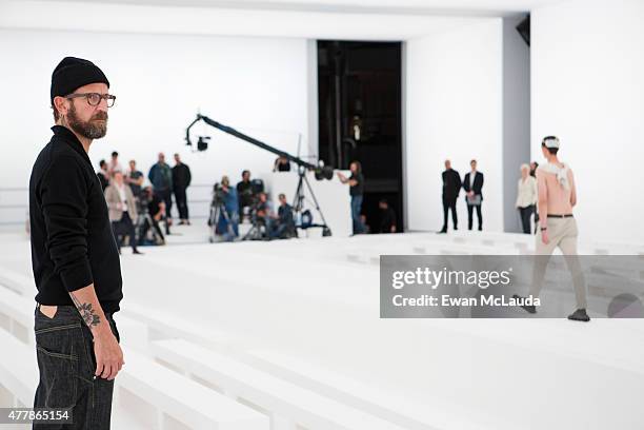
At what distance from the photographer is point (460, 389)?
242 inches

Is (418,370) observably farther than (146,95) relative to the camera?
No

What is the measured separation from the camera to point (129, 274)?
1145 cm

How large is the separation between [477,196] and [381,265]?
6.14 metres

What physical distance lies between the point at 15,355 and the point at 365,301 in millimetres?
3250

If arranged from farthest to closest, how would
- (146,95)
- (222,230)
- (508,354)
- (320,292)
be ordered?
(146,95)
(222,230)
(320,292)
(508,354)

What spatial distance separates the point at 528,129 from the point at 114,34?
30.7 feet

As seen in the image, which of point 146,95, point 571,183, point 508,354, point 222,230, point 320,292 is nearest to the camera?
point 508,354

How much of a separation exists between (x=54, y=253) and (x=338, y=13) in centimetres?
1651

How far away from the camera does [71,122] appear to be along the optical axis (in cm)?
253

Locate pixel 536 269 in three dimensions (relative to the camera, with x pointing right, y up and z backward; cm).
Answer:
(171, -43, -735)

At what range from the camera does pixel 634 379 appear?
5.01m

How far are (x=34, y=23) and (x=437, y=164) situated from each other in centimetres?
958

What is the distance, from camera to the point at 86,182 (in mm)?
2463

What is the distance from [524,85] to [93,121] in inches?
707

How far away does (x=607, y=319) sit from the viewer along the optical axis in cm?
701

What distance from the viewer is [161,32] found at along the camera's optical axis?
20.5m

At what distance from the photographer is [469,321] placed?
6.87 m

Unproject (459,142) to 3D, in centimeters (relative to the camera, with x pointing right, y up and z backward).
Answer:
(314, 165, -2097)

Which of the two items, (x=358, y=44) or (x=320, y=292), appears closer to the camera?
(x=320, y=292)

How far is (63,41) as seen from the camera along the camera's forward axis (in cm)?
1994

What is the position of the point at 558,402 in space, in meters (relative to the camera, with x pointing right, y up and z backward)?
(1.40, -1.11, -5.44)

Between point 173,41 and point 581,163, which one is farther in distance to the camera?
point 173,41
